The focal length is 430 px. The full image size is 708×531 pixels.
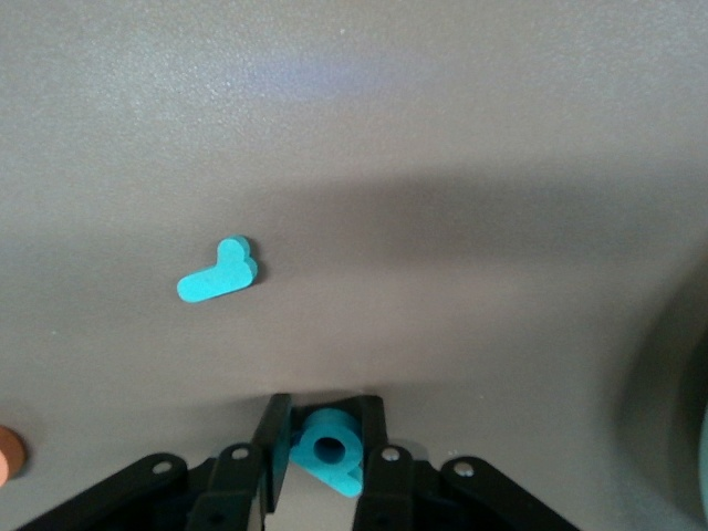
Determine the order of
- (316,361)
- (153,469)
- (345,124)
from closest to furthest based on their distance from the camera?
(153,469)
(345,124)
(316,361)

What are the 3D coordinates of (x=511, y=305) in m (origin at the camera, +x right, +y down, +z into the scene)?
(0.053, 0.013, 0.146)

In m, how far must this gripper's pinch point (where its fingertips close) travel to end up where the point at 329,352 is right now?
0.032

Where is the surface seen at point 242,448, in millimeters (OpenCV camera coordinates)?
(-32, 51, 120)

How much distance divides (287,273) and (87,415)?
0.096m

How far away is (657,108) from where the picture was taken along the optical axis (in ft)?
0.424

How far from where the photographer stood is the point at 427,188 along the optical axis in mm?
137

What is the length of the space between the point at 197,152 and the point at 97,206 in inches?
1.53

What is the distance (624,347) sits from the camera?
14.9 cm

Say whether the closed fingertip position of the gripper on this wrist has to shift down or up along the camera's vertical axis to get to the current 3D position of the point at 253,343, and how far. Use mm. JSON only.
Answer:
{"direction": "up", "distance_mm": 33}

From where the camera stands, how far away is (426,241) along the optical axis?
14.1cm

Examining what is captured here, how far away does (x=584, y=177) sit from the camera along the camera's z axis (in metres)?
0.135

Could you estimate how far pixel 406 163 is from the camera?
0.442 feet

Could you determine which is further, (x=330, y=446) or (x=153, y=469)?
(x=330, y=446)

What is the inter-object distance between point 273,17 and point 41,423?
16.7 cm

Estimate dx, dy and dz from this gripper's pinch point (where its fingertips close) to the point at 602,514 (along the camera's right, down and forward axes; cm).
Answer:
(10.7, 3.7, 0.2)

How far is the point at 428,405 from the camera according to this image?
0.514 feet

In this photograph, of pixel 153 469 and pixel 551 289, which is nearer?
pixel 153 469

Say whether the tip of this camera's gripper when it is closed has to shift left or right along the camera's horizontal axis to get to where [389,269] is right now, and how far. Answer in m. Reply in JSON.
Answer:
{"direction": "right", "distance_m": 0.022}

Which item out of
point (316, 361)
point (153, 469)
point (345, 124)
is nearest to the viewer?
point (153, 469)

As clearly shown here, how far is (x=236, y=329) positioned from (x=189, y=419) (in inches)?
1.66

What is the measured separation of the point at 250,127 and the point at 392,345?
86 millimetres

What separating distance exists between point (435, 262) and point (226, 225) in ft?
0.230

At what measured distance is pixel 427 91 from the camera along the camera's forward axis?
5.09 inches

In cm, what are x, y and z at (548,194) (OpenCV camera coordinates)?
(6.1, -2.3, 13.6)

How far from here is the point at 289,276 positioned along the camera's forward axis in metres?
0.145

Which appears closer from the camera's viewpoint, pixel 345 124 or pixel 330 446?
pixel 345 124
